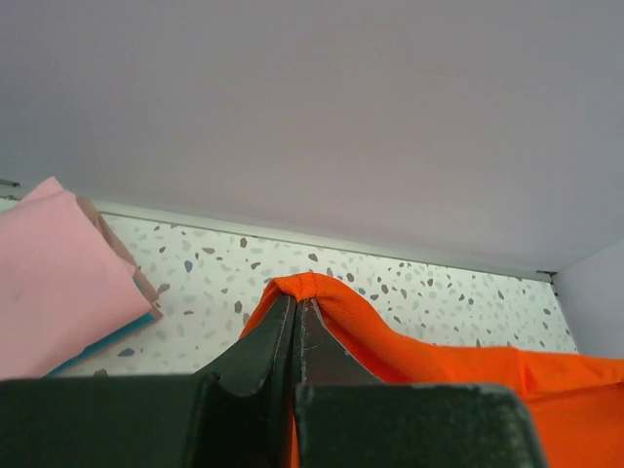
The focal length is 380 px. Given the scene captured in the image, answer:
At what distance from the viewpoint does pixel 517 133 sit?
53.9cm

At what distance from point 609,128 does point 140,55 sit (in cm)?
63.1

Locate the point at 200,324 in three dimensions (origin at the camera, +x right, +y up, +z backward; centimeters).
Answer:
(-17.6, -13.0, -56.4)

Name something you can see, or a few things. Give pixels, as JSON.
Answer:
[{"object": "cloth", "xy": [390, 341]}]

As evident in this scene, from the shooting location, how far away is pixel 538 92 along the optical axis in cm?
48.3

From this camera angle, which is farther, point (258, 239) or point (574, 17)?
point (258, 239)

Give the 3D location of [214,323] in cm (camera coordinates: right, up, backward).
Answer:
(-15.7, -13.0, -57.1)

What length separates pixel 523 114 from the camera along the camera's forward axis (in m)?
0.512

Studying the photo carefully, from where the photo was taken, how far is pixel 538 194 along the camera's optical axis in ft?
2.166

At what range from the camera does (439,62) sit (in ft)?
1.461

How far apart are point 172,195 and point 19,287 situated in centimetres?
26.7

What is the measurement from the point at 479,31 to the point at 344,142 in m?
0.211

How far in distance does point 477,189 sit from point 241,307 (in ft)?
1.437

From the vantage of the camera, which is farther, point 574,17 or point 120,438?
point 574,17

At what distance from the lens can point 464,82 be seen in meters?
0.468

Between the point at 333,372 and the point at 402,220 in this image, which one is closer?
the point at 333,372

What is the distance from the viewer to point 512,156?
580mm

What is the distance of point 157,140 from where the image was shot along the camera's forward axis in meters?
0.530
